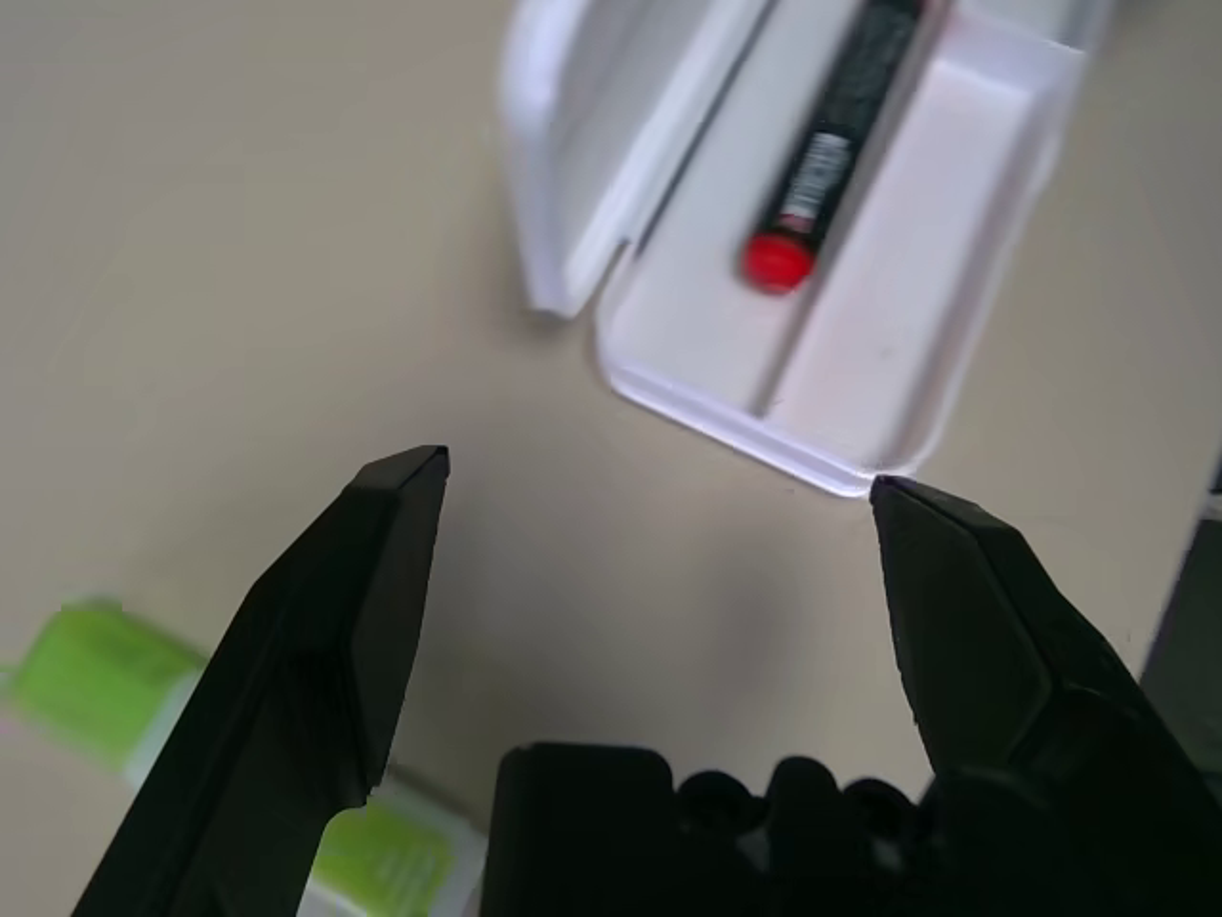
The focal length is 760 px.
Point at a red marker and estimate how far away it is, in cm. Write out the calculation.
Location: (787, 239)
Edges: (806, 128), (859, 154)
Apparent size = √((859 - 806)² + (154 - 128)²) = 59 px
True size ≈ 1.5 cm
Distance from the camera = focal length × true size / apparent size = 760 × 1.5 / 59 = 19.3 cm
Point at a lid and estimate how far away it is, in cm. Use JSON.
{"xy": [613, 85], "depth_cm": 14.2}
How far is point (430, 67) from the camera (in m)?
0.206
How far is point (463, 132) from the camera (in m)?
0.201
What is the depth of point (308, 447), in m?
0.179
